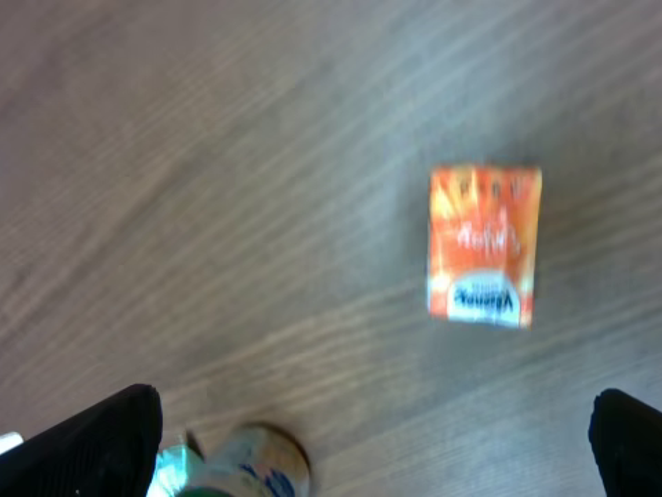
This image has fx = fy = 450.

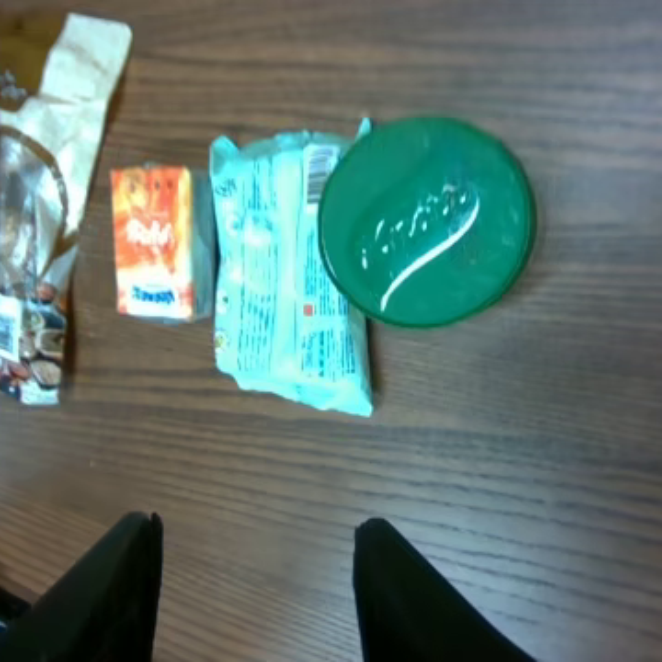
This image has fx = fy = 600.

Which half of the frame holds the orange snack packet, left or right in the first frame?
Right.

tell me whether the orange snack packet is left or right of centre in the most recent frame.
Left.

